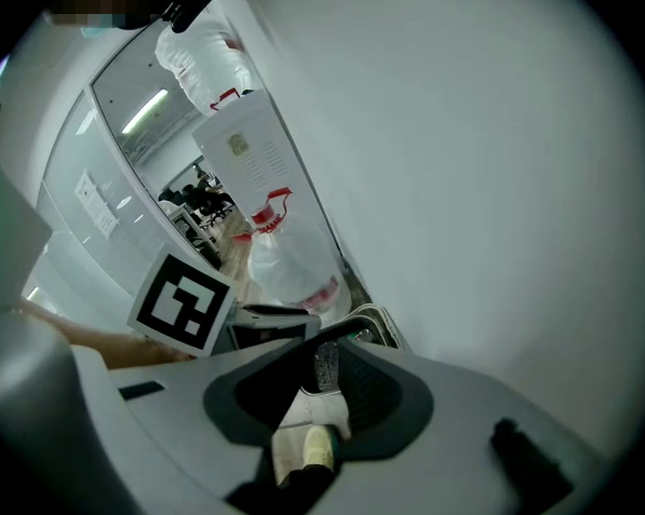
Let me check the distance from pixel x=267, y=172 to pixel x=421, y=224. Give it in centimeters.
54.3 cm
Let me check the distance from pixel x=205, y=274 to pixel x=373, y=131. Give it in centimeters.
16.2 cm
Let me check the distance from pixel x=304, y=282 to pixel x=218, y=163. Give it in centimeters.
48.3 cm
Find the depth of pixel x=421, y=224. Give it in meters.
0.112 m
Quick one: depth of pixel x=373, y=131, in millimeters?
103 mm
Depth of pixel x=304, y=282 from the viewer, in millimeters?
455 mm
